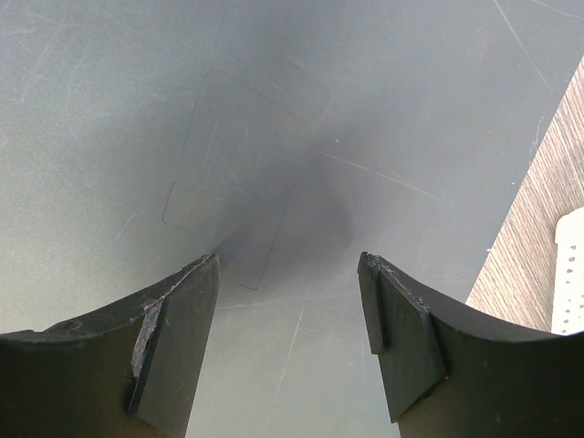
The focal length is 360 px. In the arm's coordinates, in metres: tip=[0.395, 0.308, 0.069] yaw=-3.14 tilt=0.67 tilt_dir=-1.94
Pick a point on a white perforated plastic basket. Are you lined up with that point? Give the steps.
White perforated plastic basket: at (568, 291)
Where the gripper would land if it went straight down: (280, 253)
Error right in the picture ≈ 0.246 m
Error up in the picture ≈ -0.070 m
Picture right, in the arm's axes = (cos(yaw), sin(yaw)) = (cos(-3.14), sin(-3.14)) = (-1.000, -0.002)
Picture up, in the arm's axes = (-sin(yaw), cos(yaw)) = (0.002, -1.000)
Move = error right × picture right + error up × picture up = 0.246 × (-1.000, -0.002) + (-0.070) × (0.002, -1.000) = (-0.246, 0.070) m
Target = tip + move = (0.395, 0.308) + (-0.246, 0.070) = (0.149, 0.378) m
Length of the move = √((-0.246)² + 0.070²) = 0.256 m
Lined up (within 0.02 m)? 0.256 ≥ 0.02, so no
